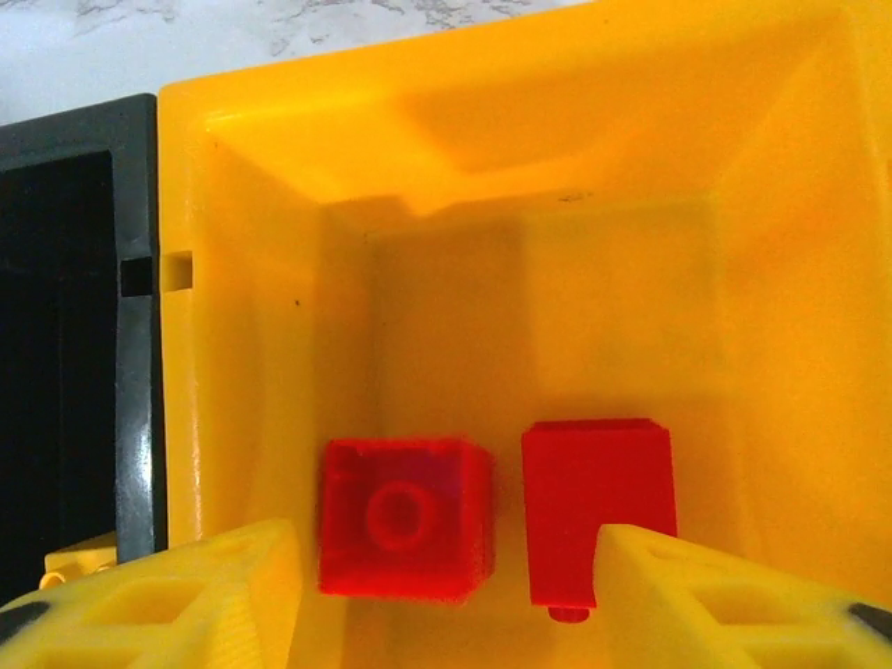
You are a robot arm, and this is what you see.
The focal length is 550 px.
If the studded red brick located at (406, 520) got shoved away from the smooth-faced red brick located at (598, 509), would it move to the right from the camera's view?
no
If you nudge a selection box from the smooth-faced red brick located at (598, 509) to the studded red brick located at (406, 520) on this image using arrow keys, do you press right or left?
left
